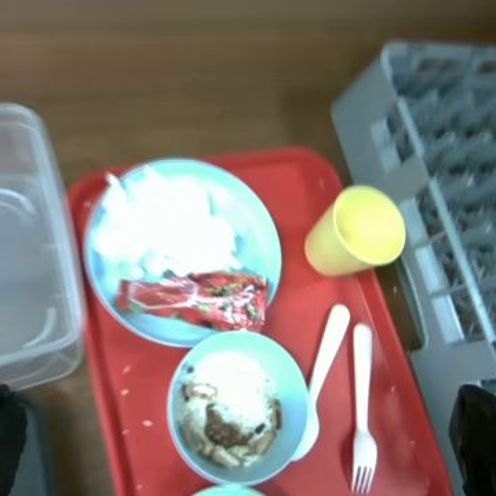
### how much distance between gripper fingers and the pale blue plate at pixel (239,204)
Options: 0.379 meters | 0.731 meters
0.379 meters

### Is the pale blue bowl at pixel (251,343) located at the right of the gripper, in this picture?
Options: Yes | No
Yes

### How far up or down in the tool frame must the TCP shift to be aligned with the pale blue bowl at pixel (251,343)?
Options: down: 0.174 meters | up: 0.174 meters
down: 0.174 meters

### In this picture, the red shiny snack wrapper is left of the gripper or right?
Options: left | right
left

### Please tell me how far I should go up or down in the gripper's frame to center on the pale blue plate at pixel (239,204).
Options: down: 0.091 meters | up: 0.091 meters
down: 0.091 meters

